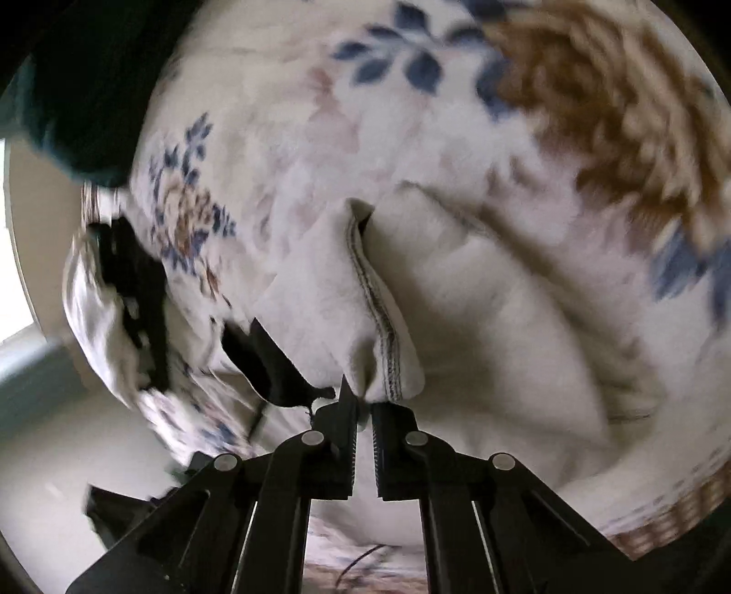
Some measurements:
* **farthest of point (239, 246) and point (593, 337):** point (239, 246)
* **farthest of point (344, 129) and point (247, 410):** point (247, 410)
* **farthest of point (138, 268) and point (572, 311):** point (138, 268)
* **point (325, 254) depth estimate:** 12.1 cm
* **d(point (325, 254), point (344, 129)):** 8.8 cm
* **measured distance point (247, 410) to point (593, 337):** 29.2 cm
